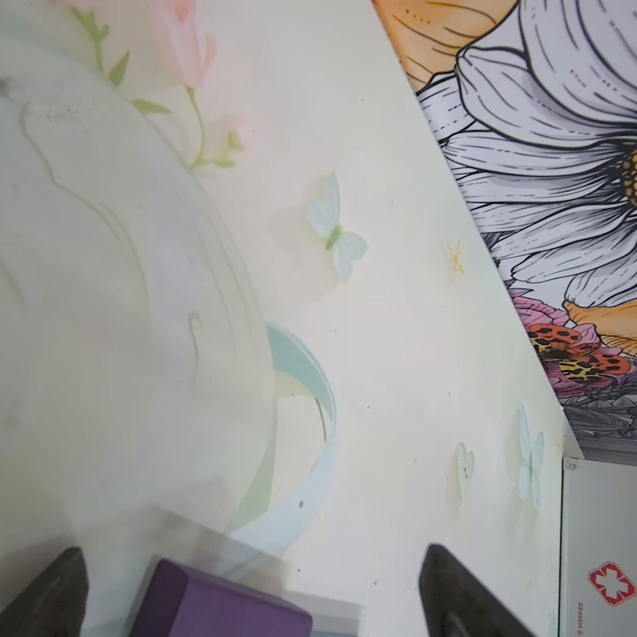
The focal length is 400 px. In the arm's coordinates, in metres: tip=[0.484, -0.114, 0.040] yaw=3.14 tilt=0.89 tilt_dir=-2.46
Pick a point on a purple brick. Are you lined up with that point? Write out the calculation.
Purple brick: pixel (214, 636)
Going straight down, the gripper lands at: (182, 530)
Error right in the picture ≈ 0.000 m
Error up in the picture ≈ -0.022 m
Picture right, in the arm's axes = (cos(yaw), sin(yaw)) = (cos(3.14), sin(3.14)) = (-1.000, 0.002)
Picture up, in the arm's axes = (-sin(yaw), cos(yaw)) = (-0.002, -1.000)
Move = error right · picture right + error up · picture up = 0.000 · (-1.000, 0.002) + (-0.022) · (-0.002, -1.000) = (0.000, 0.022) m
Goal = tip + move = (0.484, -0.114) + (0.000, 0.022) = (0.484, -0.092) m
Length of the move = √(0.000² + 0.022²) = 0.022 m
Lined up (within 0.02 m)? 0.022 ≥ 0.02, so no
